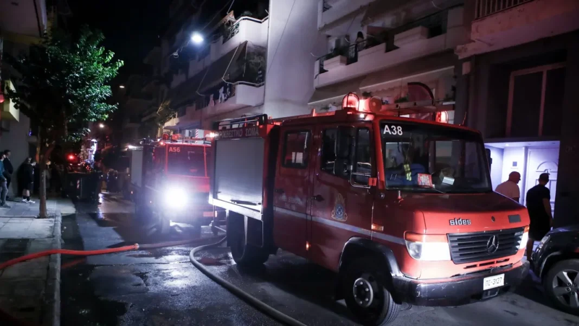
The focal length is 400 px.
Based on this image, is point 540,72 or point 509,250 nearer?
point 509,250

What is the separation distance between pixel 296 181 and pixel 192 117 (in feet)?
70.7

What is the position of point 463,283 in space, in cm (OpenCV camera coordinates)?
(177, 123, 412)

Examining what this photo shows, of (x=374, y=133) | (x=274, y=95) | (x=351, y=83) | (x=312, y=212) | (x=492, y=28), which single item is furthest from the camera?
(x=274, y=95)

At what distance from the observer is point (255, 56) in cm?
1892

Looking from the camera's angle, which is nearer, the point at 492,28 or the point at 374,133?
the point at 374,133

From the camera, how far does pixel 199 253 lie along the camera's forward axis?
820 cm

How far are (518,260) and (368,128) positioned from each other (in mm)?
2396

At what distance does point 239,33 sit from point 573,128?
14480mm

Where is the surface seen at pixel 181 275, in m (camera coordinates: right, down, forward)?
(-1.76, 1.85, 6.62)

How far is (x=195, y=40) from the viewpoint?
23484 mm

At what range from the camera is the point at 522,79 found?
9.79 meters

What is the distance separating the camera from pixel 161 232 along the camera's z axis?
984 centimetres

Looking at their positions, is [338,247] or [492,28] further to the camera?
[492,28]

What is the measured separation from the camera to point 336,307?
5.36 meters

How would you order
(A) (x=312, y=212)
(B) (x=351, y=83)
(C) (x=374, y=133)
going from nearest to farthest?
1. (C) (x=374, y=133)
2. (A) (x=312, y=212)
3. (B) (x=351, y=83)

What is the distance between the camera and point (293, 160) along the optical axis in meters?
5.80

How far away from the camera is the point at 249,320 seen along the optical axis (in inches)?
190

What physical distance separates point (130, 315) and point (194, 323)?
0.83 metres

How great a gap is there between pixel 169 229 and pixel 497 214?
25.6 feet

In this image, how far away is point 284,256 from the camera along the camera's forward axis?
319 inches

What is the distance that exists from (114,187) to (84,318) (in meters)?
18.2

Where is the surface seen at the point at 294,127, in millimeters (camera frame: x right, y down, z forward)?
(67, -513, 5883)
